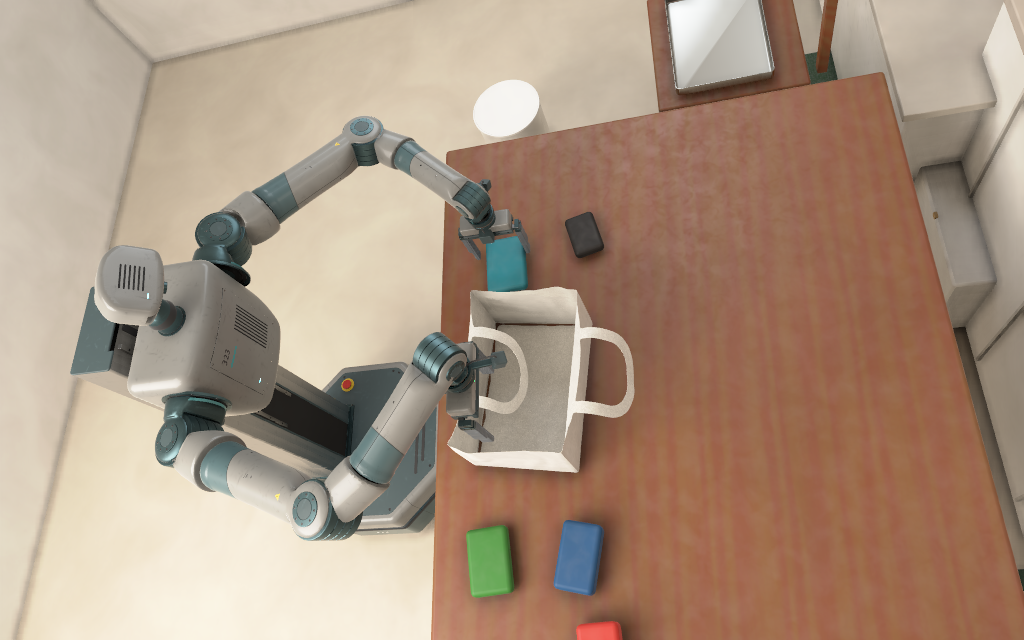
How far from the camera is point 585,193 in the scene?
2.03 metres

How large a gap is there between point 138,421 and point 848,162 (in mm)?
2814

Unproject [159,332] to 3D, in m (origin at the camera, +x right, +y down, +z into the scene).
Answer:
(-0.735, 0.026, 1.541)

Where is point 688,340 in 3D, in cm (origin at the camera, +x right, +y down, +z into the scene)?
(42.8, 5.0, 179.2)

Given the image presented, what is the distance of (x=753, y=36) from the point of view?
236.8cm

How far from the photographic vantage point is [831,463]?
1.60 meters

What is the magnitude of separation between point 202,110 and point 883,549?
3540mm

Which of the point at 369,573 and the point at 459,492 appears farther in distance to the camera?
the point at 369,573

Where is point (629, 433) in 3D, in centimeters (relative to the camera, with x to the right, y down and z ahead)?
(27.7, 26.8, 174.5)

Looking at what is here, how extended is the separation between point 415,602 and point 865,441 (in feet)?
5.10

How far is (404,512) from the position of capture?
7.698 feet

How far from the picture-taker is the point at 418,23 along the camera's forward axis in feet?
11.59

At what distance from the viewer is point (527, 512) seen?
1.74 metres

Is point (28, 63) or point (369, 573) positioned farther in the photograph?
point (28, 63)

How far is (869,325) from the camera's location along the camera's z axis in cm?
168.9

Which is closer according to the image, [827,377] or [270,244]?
[827,377]

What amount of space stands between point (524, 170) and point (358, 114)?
5.175ft

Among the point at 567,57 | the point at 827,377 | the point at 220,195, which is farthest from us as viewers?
the point at 220,195

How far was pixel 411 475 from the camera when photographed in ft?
7.78

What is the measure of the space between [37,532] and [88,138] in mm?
1783

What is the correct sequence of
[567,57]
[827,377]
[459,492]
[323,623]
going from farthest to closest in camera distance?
[567,57] → [323,623] → [459,492] → [827,377]

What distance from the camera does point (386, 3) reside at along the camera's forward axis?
362.0 cm

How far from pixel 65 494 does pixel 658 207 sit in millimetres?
2670
